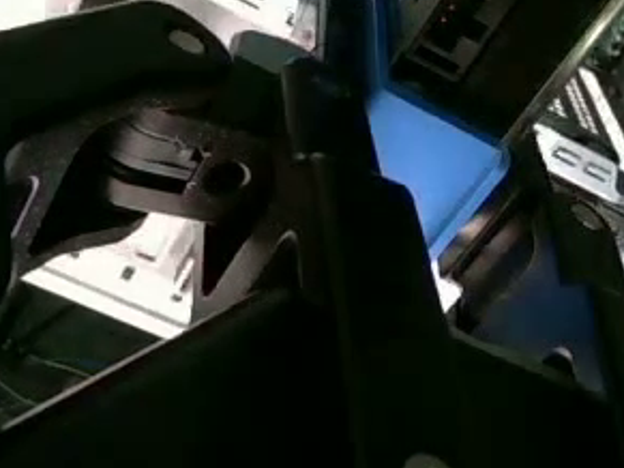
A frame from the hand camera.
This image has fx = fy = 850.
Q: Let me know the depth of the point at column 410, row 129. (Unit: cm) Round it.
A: 13 cm from the camera.
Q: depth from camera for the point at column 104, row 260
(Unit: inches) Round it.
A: I'd estimate 24 in.
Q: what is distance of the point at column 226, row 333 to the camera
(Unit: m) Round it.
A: I'd say 0.08 m.
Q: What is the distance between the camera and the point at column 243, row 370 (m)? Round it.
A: Looks like 0.08 m.
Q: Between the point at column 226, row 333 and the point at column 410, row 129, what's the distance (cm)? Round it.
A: Roughly 6 cm in a straight line.
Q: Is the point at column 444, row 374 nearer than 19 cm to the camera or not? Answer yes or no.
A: Yes
